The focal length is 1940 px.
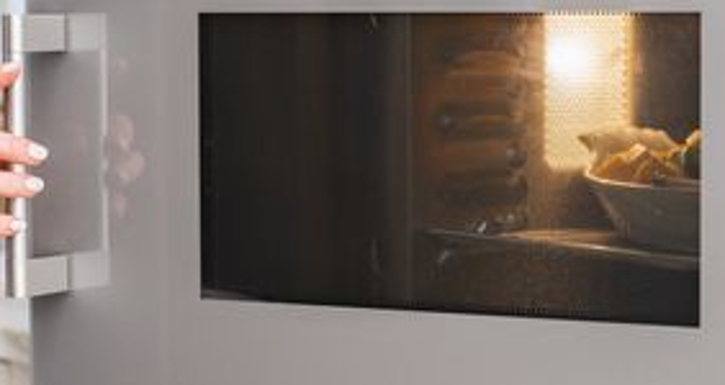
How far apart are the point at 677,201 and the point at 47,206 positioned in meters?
0.39

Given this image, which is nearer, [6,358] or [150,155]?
[150,155]

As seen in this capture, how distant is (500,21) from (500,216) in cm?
11

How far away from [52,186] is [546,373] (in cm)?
33

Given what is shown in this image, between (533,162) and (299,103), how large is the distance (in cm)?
16

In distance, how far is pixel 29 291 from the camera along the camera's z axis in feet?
3.85

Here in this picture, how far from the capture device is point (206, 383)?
1.21 m

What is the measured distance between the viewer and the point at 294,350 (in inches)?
46.6

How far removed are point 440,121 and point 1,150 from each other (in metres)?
0.25

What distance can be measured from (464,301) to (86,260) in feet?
0.79

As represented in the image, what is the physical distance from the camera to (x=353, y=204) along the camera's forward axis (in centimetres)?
117

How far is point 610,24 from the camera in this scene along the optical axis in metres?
1.08

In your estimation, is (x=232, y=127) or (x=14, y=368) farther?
(x=14, y=368)

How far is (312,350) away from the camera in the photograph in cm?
118

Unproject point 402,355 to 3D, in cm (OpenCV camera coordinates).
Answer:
(2, 10, 115)

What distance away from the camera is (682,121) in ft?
3.51

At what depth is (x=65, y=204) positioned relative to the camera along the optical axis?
3.93 feet

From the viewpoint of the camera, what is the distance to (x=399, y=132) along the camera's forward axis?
1.15 meters

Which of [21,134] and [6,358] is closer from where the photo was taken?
[21,134]

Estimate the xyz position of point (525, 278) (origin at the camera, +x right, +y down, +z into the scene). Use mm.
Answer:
(95, 50, 1128)

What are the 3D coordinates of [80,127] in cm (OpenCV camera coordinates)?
(-17, -4, 119)
